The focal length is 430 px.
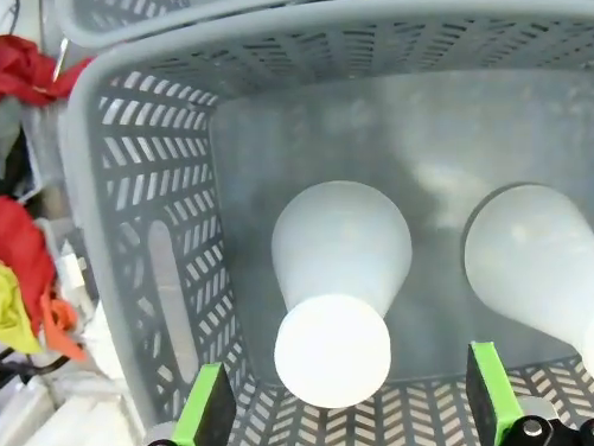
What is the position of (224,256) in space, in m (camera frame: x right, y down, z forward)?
(-0.046, 0.021, 0.273)

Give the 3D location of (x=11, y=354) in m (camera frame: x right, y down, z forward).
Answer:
(-1.095, 0.482, 1.334)

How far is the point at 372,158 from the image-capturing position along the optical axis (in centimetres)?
25.3

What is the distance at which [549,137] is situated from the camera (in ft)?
0.77

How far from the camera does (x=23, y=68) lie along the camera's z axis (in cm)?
107.0

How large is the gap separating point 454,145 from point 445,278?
84 mm

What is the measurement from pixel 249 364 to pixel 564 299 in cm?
21.1

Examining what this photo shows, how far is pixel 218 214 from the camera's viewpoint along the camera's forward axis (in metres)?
0.27

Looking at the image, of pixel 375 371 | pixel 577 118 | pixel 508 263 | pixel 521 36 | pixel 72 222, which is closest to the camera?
pixel 375 371

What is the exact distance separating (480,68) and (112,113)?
0.666 feet

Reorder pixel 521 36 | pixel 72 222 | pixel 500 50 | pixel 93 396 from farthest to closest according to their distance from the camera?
pixel 93 396 → pixel 72 222 → pixel 500 50 → pixel 521 36

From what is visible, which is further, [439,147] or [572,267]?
[439,147]

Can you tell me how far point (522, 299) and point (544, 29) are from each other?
0.424ft

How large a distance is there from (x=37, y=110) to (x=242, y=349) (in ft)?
4.12

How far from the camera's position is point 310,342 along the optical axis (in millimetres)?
130

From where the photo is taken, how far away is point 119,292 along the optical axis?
0.16m

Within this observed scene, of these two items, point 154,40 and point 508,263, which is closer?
point 154,40

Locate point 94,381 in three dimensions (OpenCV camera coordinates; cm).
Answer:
(-75.2, 57.3, 139.2)

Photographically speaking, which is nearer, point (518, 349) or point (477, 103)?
point (477, 103)

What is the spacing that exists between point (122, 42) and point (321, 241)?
12.0 centimetres

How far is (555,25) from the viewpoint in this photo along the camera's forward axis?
0.13 meters

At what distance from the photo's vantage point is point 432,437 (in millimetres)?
220

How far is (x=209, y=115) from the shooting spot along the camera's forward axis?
0.26 metres
